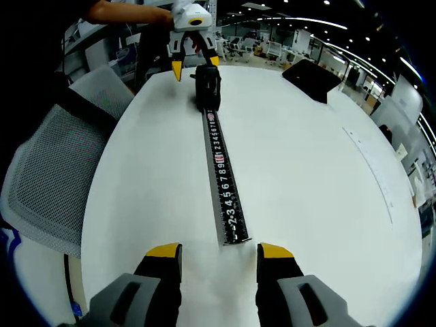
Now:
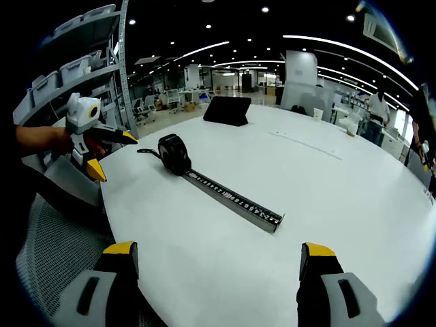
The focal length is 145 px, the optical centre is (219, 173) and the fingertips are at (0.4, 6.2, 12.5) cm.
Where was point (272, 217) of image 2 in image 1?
[237, 226]
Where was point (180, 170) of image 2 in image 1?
[204, 106]
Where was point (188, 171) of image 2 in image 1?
[211, 110]
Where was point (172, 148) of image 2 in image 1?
[205, 78]
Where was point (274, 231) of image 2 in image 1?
[223, 245]
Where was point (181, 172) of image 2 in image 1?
[203, 108]
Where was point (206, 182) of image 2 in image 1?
[214, 131]
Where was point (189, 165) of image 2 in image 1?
[216, 105]
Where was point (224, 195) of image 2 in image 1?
[216, 156]
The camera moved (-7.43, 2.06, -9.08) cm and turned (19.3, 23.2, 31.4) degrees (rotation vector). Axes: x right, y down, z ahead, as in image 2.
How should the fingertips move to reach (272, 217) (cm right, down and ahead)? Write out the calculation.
Same point in image 1: (237, 226)
Lens distortion: small
Corrected for the turn = (237, 226) rotated by (-19.3, -23.2, -31.4) degrees = (223, 284)
Shift in y = 284 - 217 = 67 px
Pixels from centre = 284 - 173 = 111 px
Depth = (focal length * move down - pixels from centre * move ahead) / shift = (145 * 2.06 - 111 * (-9.08)) / 67 = (298.7 - (-1007.88)) / 67 = 1306.58 / 67 = 19.5 cm
Right of the camera ≈ 7.7 cm
Down from the camera ≈ 6.4 cm
Offset = (right, down, depth) - fingertips = (7.7, 6.4, 19.5) - (0.4, 6.2, 12.5) = (7.3, 0.2, 7.0) cm
Between the fingers? no
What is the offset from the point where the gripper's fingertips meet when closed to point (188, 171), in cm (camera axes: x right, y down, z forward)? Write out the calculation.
Same point in image 1: (211, 110)
Lens distortion: small
Corrected for the turn = (211, 110) rotated by (-19.3, -23.2, -31.4) degrees = (131, 186)
Shift in x = 131 - 188 = -57 px
Pixels from centre = 131 - 219 = -88 px
Depth = (focal length * move right - pixels from centre * move ahead) / shift = (145 * (-7.43) - (-88) * (-9.08)) / (-57) = (-1077.35 - 799.04) / (-57) = -1876.39 / (-57) = 32.9 cm
Right of the camera ≈ -7.3 cm
Down from the camera ≈ -0.6 cm
Offset = (right, down, depth) - fingertips = (-7.3, -0.6, 32.9) - (0.4, 6.2, 12.5) = (-7.7, -6.8, 20.4) cm
Between the fingers? no
